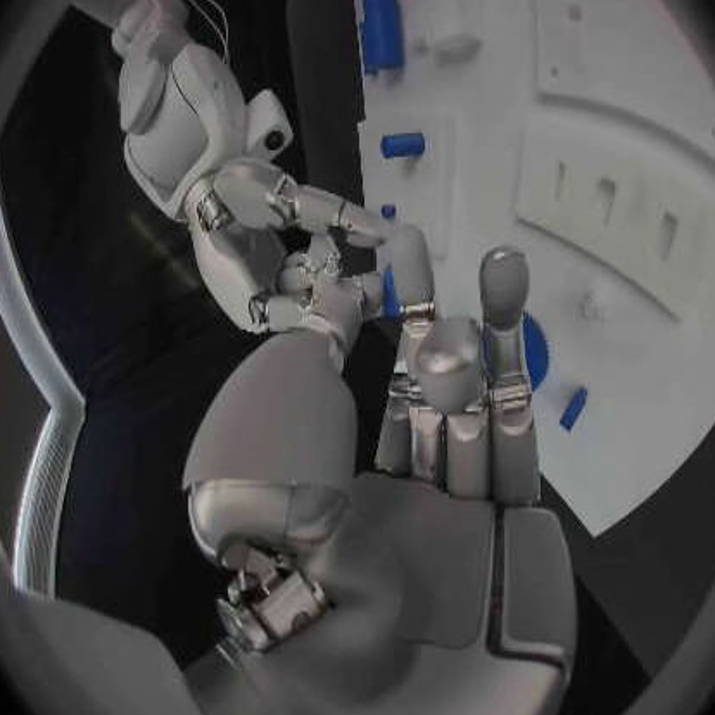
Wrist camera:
The camera sees the point at 344,133 at a depth of 29.6 centimeters.
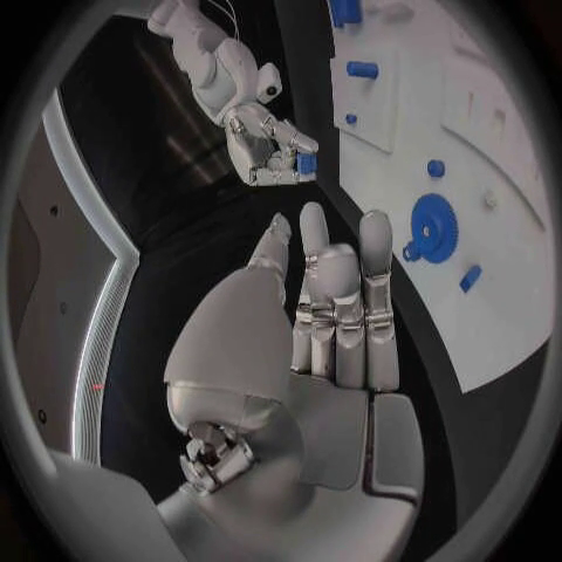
The camera sees the point at 160,240 at a depth of 148.4 centimeters.
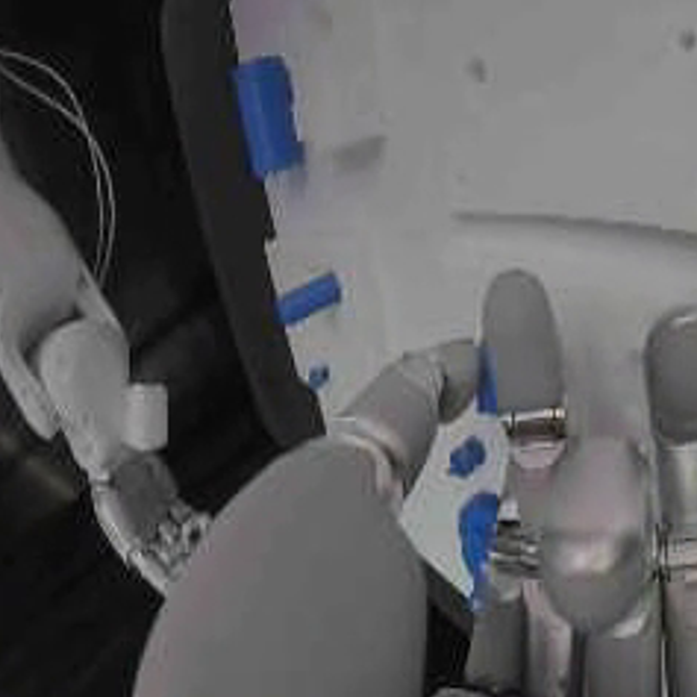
The camera sees the point at 363,351 at a depth of 25.2 centimeters.
